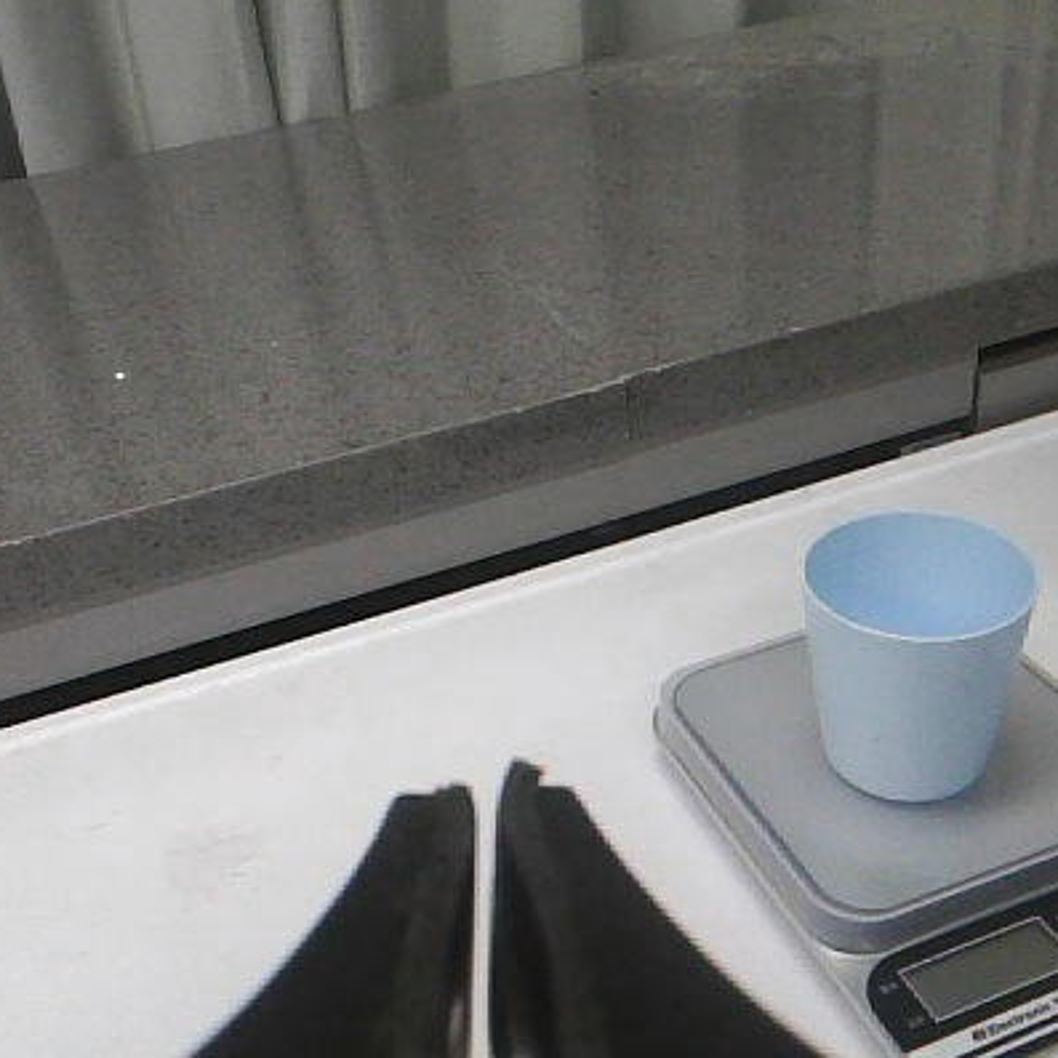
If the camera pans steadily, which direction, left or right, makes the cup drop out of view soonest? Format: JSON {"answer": "left"}
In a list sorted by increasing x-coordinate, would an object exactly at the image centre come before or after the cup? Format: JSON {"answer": "before"}
